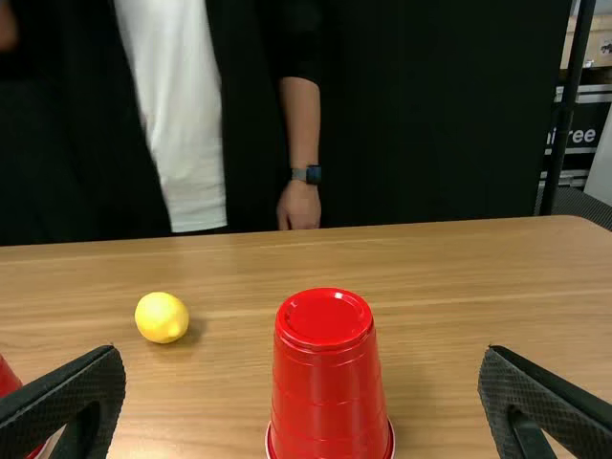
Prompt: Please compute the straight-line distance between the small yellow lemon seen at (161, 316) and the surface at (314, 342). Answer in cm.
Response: roughly 22.1 centimetres

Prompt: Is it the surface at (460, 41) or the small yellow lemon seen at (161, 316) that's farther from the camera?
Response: the surface at (460, 41)

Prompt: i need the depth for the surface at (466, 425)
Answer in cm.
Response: roughly 28.4 centimetres

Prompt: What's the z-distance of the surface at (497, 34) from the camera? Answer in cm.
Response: roughly 69.3 centimetres

